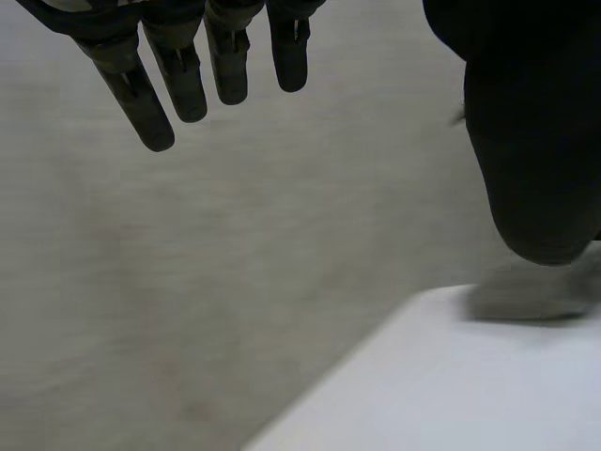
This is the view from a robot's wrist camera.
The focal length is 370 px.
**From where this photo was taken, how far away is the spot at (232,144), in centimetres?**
Around 76.5 centimetres.

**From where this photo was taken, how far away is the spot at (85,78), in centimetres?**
Around 63.0 centimetres.

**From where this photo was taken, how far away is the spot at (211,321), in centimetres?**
Around 65.8 centimetres.

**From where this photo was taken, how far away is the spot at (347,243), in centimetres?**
Around 88.2 centimetres.

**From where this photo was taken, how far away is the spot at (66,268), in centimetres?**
Around 55.3 centimetres.

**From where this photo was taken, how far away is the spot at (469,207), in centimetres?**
Around 121.6 centimetres.

